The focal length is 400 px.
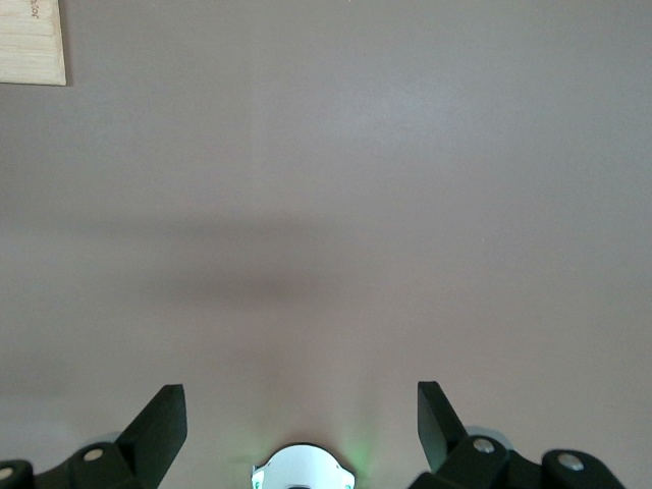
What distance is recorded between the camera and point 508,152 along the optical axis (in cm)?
59.9

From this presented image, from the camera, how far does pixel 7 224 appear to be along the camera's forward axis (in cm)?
63.4

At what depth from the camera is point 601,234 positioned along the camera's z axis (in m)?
0.624

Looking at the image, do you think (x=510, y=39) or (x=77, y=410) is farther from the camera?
(x=77, y=410)

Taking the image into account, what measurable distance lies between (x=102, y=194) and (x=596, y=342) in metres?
0.853

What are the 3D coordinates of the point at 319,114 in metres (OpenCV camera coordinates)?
(-0.014, -0.198, 0.591)

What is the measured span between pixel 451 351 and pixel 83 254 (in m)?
0.638

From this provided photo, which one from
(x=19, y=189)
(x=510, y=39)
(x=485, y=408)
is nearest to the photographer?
(x=510, y=39)

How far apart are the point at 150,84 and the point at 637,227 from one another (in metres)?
0.788

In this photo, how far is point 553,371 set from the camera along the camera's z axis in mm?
677

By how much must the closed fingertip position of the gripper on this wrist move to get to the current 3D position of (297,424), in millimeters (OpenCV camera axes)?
(-44, 262, 545)

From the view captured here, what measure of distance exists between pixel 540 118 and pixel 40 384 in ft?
3.114

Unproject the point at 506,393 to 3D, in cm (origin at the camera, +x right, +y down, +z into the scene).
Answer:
(31.3, 26.0, 68.8)

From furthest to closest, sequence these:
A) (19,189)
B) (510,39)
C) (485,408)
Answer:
1. (485,408)
2. (19,189)
3. (510,39)

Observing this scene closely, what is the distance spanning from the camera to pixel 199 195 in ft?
2.035

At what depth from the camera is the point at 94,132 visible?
60.2 cm

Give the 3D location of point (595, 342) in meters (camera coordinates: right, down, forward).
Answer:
(0.454, 0.165, 0.665)

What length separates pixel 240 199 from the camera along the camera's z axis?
62.1 cm

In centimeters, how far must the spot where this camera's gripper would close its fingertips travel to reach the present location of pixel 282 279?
48.9

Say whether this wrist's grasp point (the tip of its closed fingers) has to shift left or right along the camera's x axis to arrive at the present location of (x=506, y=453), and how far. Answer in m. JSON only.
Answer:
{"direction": "right", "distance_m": 0.057}

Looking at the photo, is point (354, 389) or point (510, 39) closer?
point (510, 39)

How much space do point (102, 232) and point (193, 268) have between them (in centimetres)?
15.6

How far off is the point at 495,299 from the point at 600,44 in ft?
1.330

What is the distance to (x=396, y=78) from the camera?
22.79 inches

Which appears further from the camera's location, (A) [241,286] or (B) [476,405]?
(B) [476,405]

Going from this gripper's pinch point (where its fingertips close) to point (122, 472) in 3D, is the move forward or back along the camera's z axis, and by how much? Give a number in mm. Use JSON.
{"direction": "back", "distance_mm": 68}

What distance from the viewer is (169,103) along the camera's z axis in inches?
23.27
